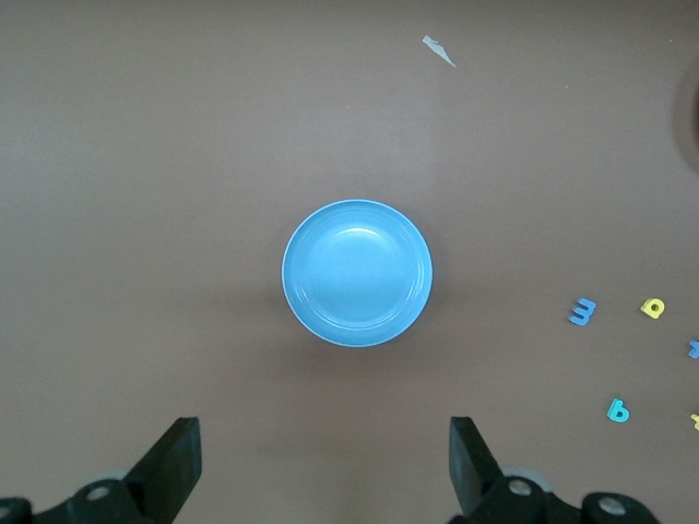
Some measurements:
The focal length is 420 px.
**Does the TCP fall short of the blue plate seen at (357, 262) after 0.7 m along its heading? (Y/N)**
N

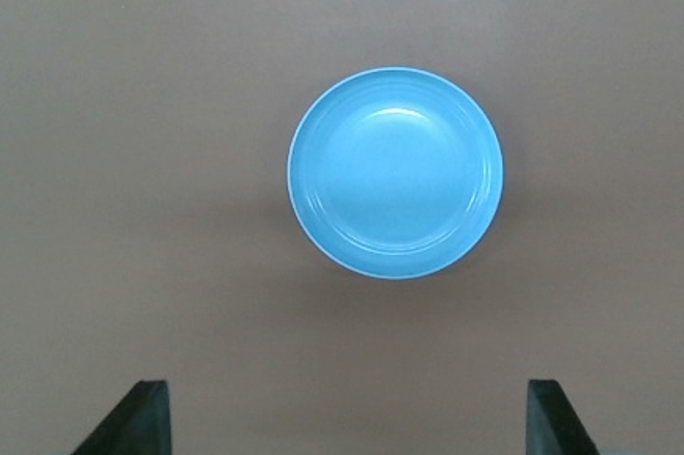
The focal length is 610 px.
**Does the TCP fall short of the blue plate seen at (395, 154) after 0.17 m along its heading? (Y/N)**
Y

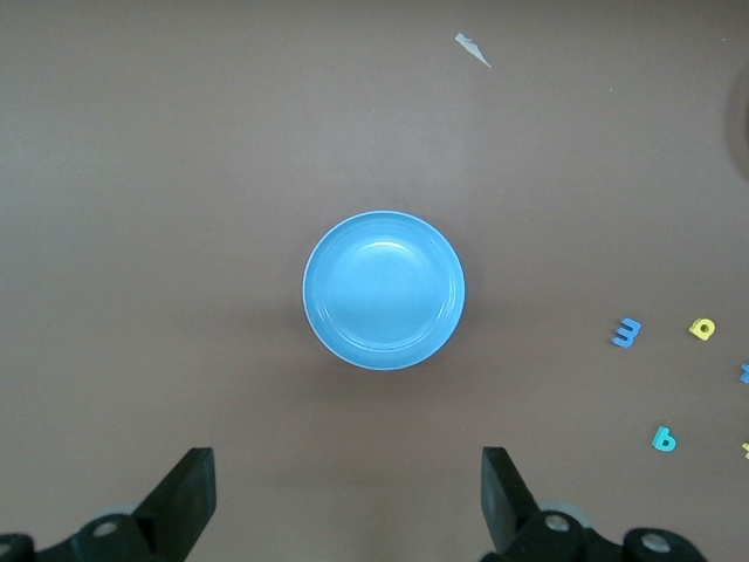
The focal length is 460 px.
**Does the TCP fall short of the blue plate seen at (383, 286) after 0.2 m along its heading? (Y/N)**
Y

